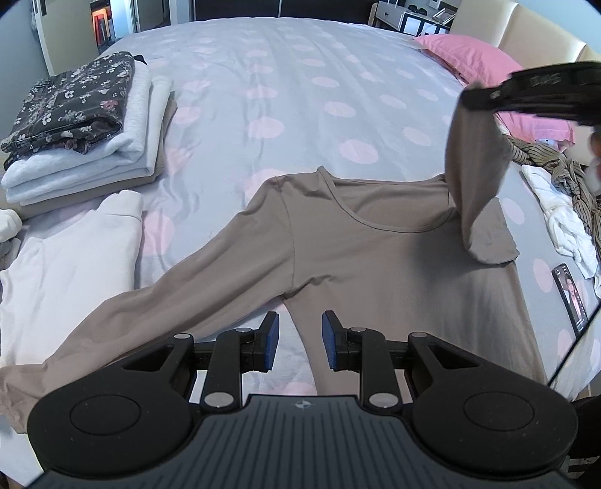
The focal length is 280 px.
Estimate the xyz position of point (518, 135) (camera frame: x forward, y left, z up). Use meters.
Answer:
(0.678, -0.736, 0.392)

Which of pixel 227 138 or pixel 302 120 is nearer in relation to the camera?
pixel 227 138

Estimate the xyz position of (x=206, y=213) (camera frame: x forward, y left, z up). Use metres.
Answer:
(0.367, 0.131, 0.053)

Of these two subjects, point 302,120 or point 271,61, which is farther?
point 271,61

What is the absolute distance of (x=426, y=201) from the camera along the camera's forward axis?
432mm

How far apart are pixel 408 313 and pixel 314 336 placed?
0.121 meters

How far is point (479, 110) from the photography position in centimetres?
15.4

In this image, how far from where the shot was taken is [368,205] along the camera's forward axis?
407 millimetres

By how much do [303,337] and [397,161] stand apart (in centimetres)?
36.8

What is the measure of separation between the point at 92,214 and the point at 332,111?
1.620 feet

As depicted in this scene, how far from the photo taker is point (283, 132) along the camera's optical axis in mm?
482

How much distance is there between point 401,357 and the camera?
0.093 m

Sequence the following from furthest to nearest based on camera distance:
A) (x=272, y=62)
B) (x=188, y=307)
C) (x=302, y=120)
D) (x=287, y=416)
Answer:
1. (x=272, y=62)
2. (x=302, y=120)
3. (x=188, y=307)
4. (x=287, y=416)

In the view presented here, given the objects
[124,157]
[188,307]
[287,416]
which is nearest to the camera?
[287,416]

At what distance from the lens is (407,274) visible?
1.149 feet

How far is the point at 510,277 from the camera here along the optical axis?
1.220 ft

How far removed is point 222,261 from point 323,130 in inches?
13.10

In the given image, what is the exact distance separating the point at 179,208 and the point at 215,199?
0.174 feet

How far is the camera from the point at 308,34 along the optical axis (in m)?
0.901

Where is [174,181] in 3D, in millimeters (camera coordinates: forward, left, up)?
(390, 196, 107)

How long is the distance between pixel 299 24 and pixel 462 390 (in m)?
1.457

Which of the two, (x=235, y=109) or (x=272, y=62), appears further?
(x=272, y=62)

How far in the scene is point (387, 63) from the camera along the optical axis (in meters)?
0.809
